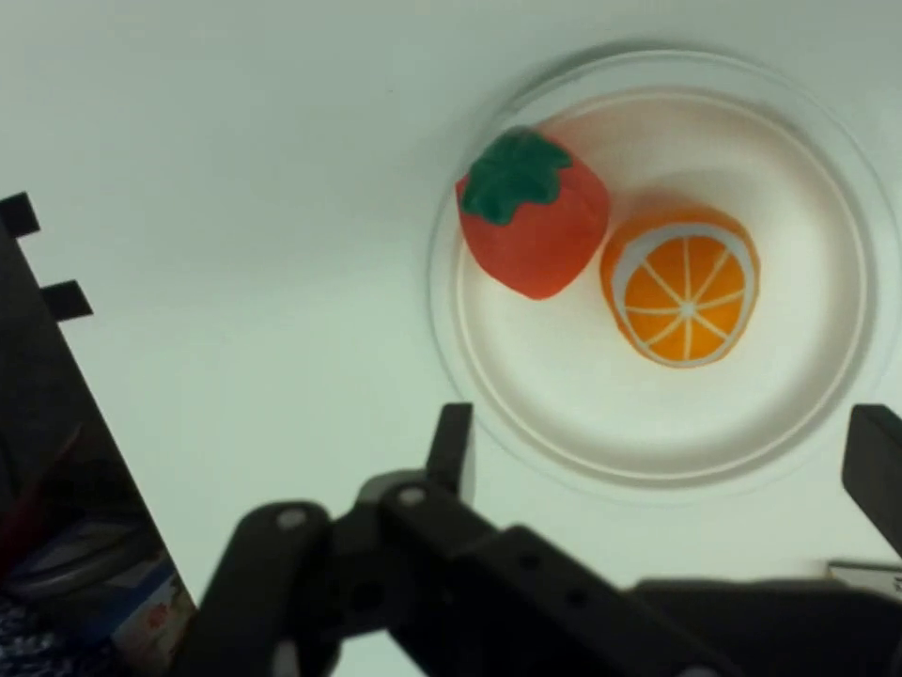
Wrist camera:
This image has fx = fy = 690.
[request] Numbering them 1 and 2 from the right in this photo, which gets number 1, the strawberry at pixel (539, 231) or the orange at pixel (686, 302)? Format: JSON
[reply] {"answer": "the orange"}
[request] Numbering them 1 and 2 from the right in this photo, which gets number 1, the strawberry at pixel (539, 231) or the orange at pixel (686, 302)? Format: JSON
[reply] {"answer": "the orange"}
